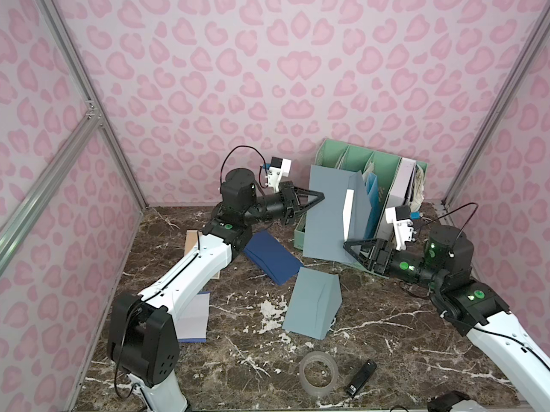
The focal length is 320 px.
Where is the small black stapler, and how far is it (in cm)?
(360, 380), 79.6 cm
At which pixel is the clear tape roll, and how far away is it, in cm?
(322, 355), 82.7 cm
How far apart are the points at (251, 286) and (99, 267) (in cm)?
48.2
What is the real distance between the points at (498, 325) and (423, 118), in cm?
73.7
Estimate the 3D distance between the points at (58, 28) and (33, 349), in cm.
76.7
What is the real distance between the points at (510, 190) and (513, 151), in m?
0.11
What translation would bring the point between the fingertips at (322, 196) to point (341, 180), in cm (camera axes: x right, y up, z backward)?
4.5, 3.9, -1.8
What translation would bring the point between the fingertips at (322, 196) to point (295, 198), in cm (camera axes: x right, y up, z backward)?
-6.3, -0.8, 3.3
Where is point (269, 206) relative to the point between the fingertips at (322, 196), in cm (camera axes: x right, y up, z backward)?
-11.9, -2.7, 4.8
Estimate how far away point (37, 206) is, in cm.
71.0
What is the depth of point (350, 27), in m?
0.82
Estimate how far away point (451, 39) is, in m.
0.84
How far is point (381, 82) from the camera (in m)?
0.93
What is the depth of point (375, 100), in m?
0.97
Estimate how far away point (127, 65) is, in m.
0.88
